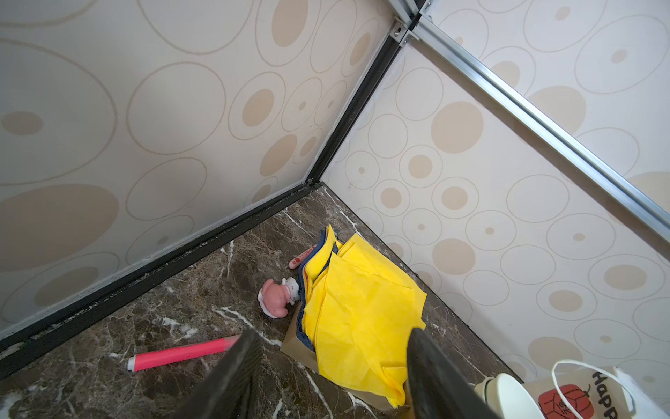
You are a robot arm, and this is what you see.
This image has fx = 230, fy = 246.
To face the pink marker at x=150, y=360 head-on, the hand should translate 20 centimetres left and 17 centimetres down.
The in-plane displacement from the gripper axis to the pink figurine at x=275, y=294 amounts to 9 centimetres left and 19 centimetres down.
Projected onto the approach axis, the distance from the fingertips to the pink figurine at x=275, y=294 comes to 21 centimetres.
